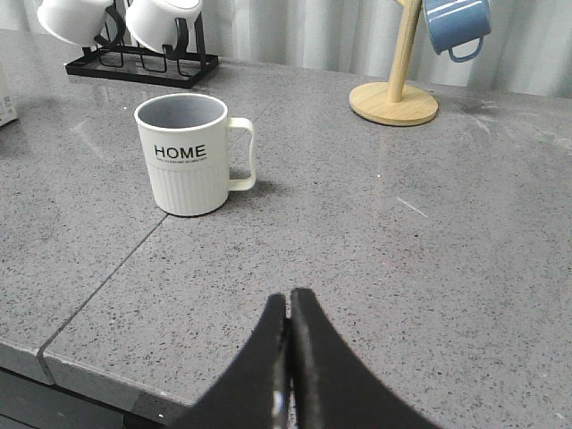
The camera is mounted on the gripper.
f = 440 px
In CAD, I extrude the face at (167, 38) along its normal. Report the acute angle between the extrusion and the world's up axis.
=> 62°
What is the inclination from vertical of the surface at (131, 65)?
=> 89°
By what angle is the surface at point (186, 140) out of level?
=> 90°
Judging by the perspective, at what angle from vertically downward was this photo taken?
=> 52°
